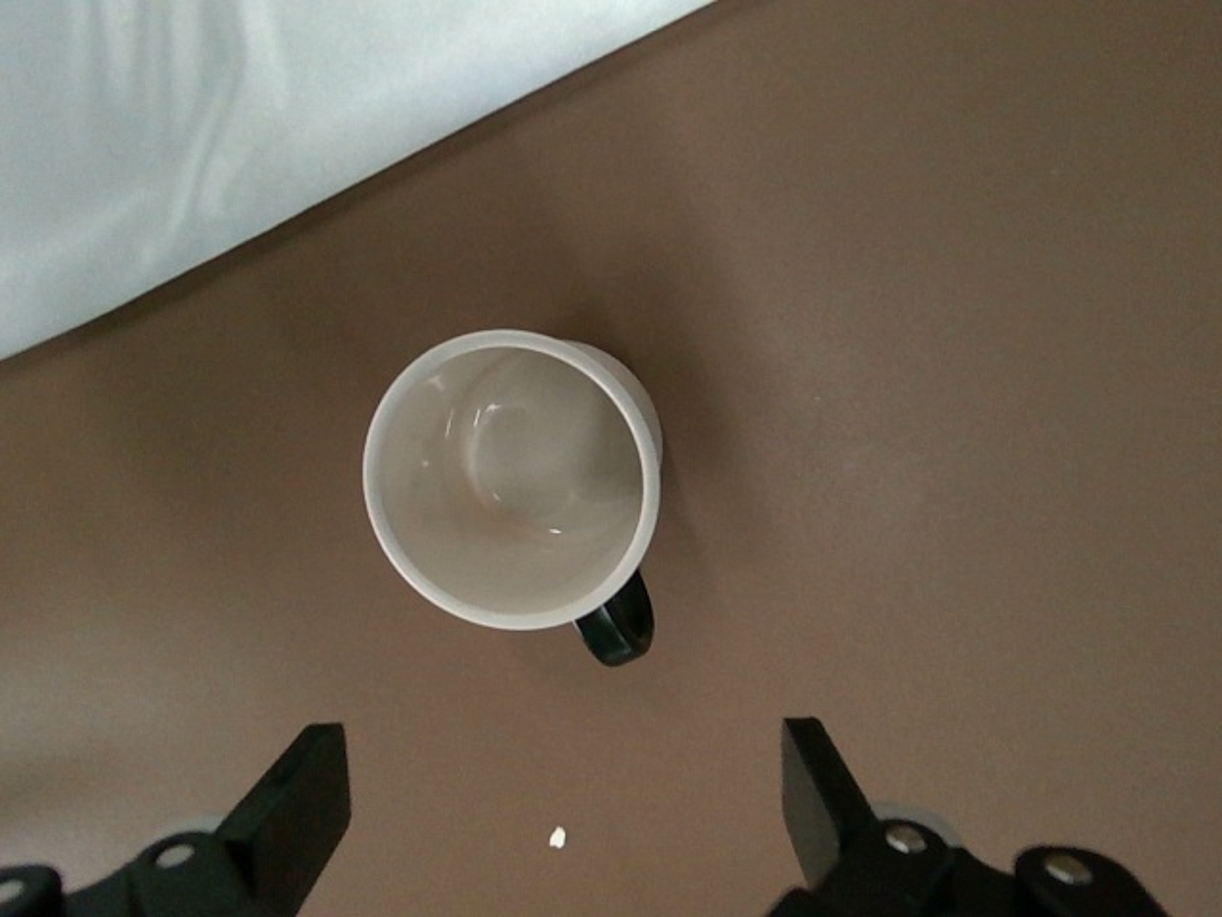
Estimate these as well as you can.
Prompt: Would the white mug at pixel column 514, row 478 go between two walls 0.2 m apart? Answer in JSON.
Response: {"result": true}

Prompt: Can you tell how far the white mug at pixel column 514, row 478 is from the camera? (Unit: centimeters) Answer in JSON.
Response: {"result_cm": 32.2}

